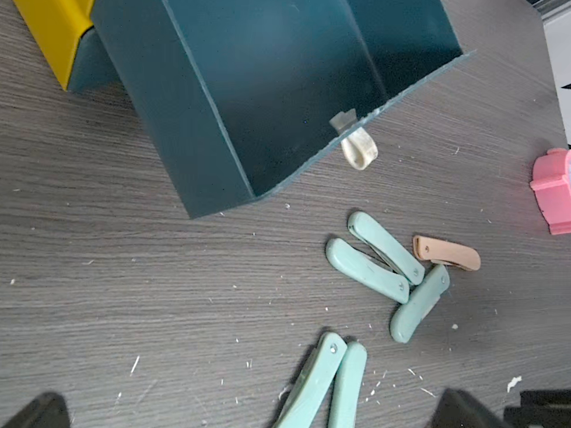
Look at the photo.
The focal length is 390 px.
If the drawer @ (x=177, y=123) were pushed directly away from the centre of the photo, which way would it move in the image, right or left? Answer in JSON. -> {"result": "left"}
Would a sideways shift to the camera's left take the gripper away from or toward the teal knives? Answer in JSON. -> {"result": "away from"}
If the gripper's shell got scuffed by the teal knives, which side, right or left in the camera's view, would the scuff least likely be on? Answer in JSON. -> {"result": "left"}
